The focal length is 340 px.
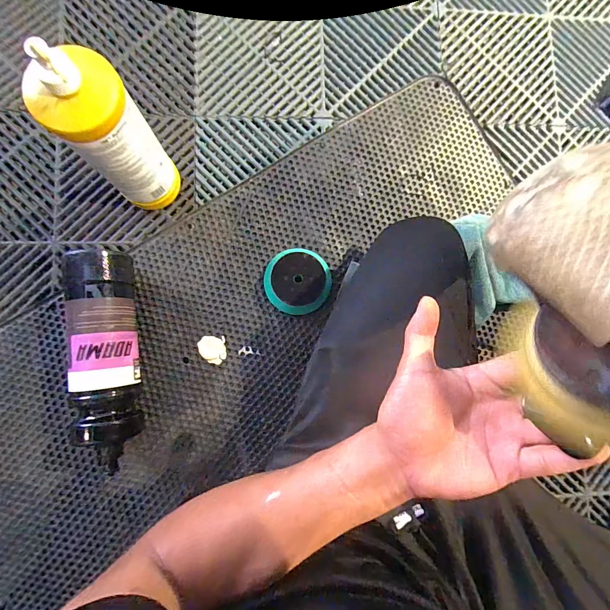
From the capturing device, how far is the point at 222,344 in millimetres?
498

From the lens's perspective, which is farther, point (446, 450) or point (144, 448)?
point (144, 448)

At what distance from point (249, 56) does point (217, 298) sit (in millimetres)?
384

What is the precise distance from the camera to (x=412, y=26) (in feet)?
1.852

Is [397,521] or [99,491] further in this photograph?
[99,491]

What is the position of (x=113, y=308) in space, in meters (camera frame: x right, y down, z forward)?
(-0.238, 0.004, 0.427)

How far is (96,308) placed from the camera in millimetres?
412

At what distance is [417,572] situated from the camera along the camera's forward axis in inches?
12.72

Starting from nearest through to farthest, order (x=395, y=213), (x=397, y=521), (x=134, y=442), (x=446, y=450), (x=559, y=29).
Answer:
(x=446, y=450) → (x=397, y=521) → (x=134, y=442) → (x=395, y=213) → (x=559, y=29)

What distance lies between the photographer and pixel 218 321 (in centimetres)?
49.9

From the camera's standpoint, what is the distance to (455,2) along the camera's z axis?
0.573m

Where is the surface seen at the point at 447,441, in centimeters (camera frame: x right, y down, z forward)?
(10.2, 9.9, 24.7)

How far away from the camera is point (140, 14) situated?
533 millimetres

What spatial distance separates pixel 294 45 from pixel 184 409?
58.3 cm

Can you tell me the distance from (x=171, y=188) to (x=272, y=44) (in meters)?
0.287

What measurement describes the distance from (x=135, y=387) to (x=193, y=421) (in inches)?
3.64

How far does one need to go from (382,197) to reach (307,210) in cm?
11.8

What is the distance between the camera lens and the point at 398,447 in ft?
0.805

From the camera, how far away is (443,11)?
570 millimetres

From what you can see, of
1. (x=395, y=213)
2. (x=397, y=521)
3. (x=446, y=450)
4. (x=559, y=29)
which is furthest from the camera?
(x=559, y=29)

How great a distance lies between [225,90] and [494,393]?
55.3 centimetres

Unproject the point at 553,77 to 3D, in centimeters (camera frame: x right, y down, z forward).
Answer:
(41.9, -38.3, 58.0)

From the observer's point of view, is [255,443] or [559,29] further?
[559,29]
